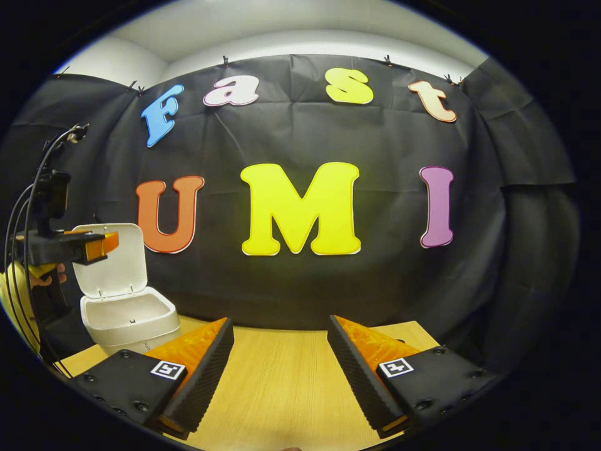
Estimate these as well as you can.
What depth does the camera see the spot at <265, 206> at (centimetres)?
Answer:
roughly 62.7 centimetres
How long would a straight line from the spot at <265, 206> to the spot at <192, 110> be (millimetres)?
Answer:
roughly 615 millimetres
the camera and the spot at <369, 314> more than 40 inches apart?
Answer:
nope
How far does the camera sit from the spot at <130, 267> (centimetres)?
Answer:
roughly 35.0 centimetres
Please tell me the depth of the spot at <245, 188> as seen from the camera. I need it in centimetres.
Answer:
roughly 63.1 centimetres
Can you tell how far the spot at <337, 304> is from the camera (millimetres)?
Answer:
roughly 641 millimetres
